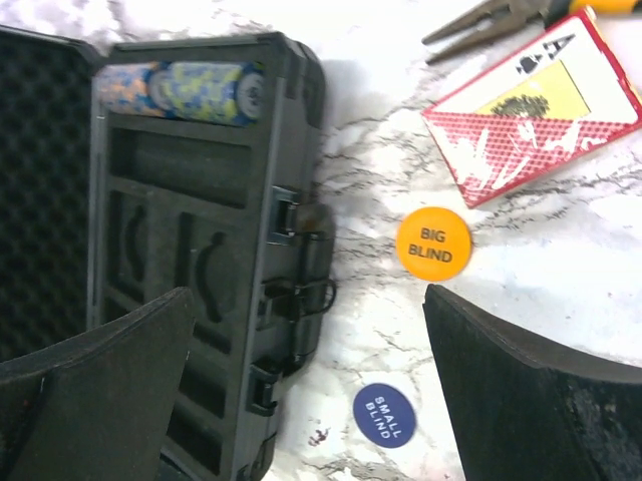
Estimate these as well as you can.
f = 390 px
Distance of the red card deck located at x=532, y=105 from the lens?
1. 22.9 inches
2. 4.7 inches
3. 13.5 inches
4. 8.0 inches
4
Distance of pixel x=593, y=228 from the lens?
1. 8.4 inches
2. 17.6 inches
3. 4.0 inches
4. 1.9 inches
1
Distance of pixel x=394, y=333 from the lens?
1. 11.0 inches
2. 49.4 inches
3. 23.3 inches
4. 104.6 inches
1
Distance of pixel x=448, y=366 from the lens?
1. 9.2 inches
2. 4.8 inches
2
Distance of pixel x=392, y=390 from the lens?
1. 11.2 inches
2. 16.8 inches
1
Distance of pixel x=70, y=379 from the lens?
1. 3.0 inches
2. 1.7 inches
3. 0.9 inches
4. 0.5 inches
1
